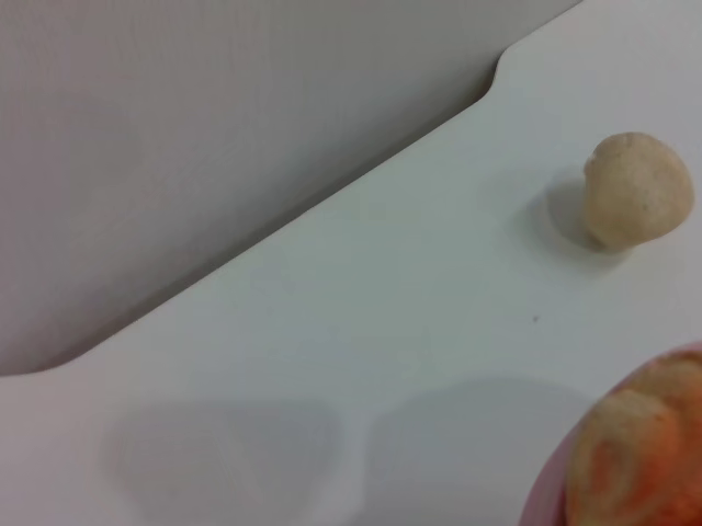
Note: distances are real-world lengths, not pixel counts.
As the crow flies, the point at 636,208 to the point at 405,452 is 17 cm.
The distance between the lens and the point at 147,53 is 28 cm.
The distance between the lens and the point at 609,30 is 49 cm.
